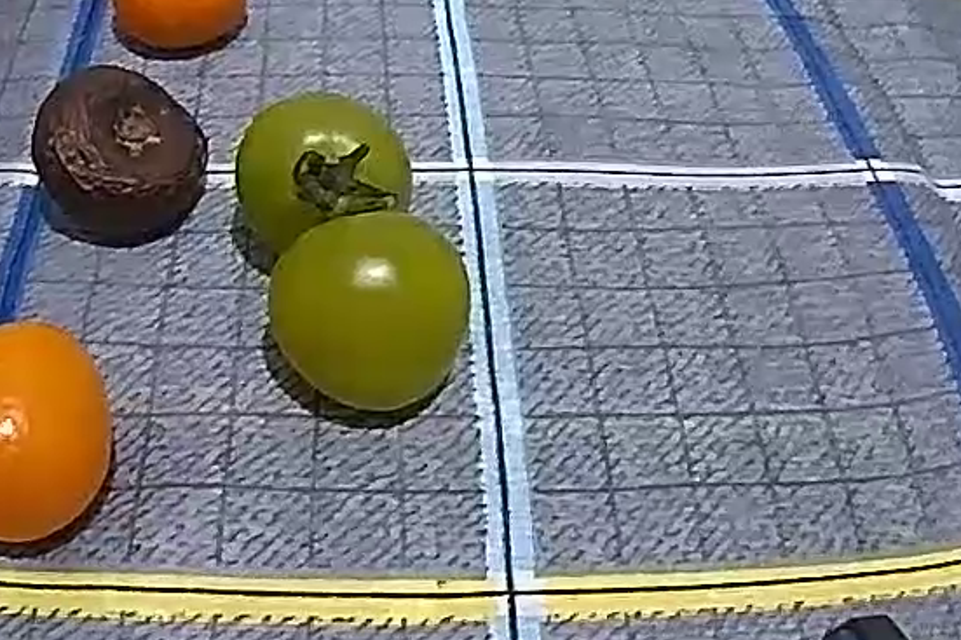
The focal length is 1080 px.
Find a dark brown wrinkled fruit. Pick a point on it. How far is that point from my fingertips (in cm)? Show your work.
Where the fingertips would meet: pixel (365, 613), depth ≈ 12.9 cm
Dark brown wrinkled fruit: pixel (117, 149), depth ≈ 22.9 cm
Forward = object depth - fingertip depth = 22.9 - 12.9 = 10.0 cm
Right of the fingertips ≈ -5.3 cm
Down from the fingertips ≈ -7.3 cm
Straight-line distance = sqrt(forward^2 + right^2 + down^2) = sqrt(10.0^2 + (-5.3)^2 + (-7.3)^2) = 13.5 cm
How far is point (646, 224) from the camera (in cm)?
24.6
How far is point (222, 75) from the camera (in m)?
0.284
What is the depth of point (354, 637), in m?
0.180
